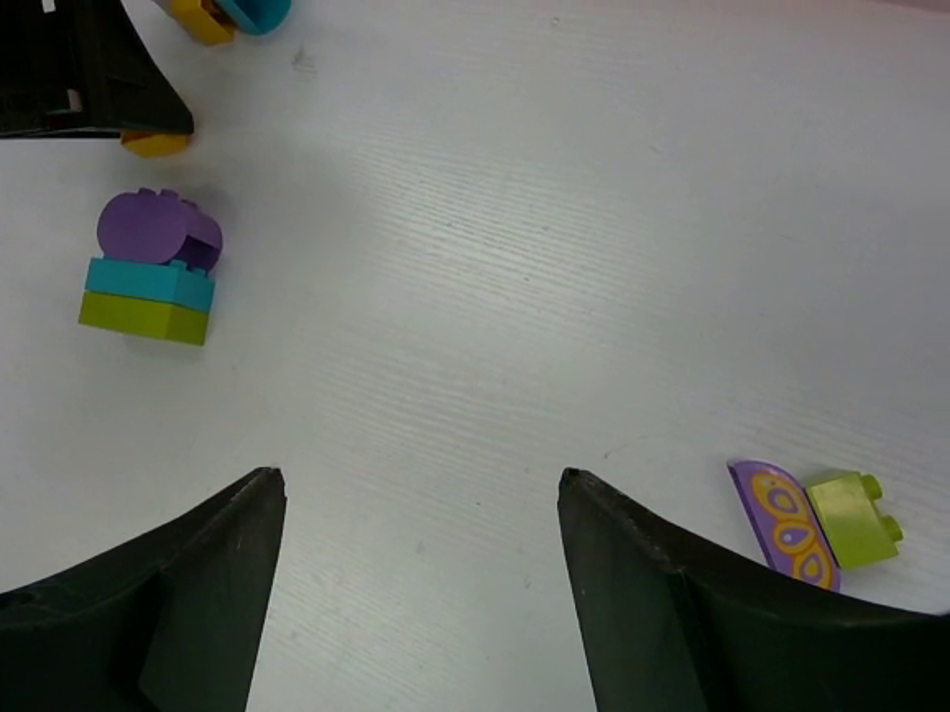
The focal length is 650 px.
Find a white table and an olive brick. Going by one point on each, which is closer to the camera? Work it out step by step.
White table: at (474, 247), depth ≈ 31.8 cm
Olive brick: at (858, 520), depth ≈ 22.8 cm
Depths: 22.8 < 31.8
Answer: olive brick
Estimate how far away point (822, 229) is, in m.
0.267
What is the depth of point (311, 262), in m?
0.349
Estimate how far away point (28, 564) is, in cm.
40.0
